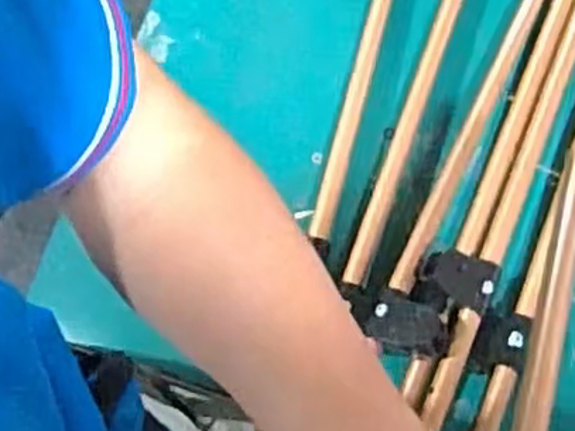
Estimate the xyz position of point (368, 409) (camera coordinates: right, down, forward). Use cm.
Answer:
(3.4, 8.0, 36.0)

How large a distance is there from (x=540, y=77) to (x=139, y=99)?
1.502ft

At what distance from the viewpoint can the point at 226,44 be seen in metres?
0.77

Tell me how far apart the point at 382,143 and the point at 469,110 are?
0.258 ft

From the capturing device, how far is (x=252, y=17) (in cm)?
77.5

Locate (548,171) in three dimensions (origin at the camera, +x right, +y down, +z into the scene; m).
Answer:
(0.210, -0.035, 0.688)

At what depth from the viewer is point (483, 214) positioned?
0.67 metres

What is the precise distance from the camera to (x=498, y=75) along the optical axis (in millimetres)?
734

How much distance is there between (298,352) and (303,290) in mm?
29

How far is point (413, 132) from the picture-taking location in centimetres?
72.5

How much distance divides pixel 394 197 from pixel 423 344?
0.14 m

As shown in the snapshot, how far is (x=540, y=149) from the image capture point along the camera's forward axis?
27.50 inches

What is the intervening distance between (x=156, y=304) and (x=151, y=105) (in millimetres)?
85

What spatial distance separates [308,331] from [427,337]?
0.26 m

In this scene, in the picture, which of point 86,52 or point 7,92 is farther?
point 86,52

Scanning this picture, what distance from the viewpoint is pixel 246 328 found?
35.9cm

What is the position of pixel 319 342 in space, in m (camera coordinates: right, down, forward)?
(0.014, 0.053, 0.361)

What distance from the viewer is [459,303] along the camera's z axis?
629mm

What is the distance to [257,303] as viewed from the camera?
0.35 m
